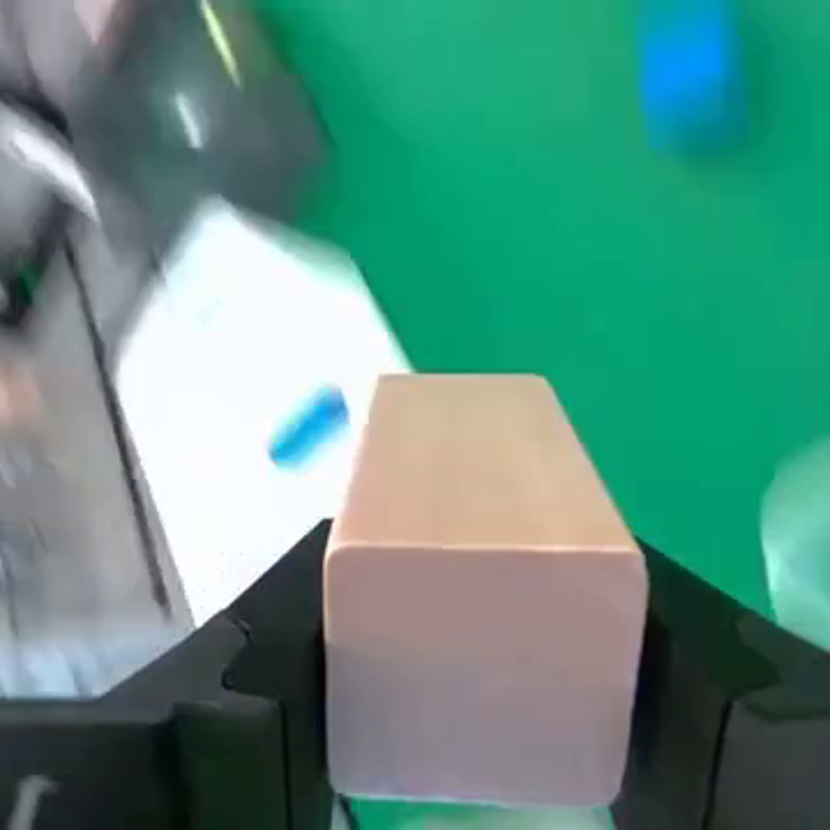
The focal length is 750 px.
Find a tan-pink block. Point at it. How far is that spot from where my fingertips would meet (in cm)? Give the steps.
Where the fingertips would meet: at (445, 548), depth: about 10.9 cm
Tan-pink block: at (485, 572), depth: about 6.9 cm
Ahead = object depth - fingertip depth = 6.9 - 10.9 = -4.0 cm
Right of the fingertips: about 0.0 cm
Down from the fingertips: about -0.5 cm
Straight-line distance = sqrt(ahead^2 + right^2 + down^2) = sqrt((-4.0)^2 + 0.0^2 + (-0.5)^2) = 4.0 cm
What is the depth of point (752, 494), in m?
0.28
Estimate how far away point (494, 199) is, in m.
0.37
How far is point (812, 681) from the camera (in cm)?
6.0
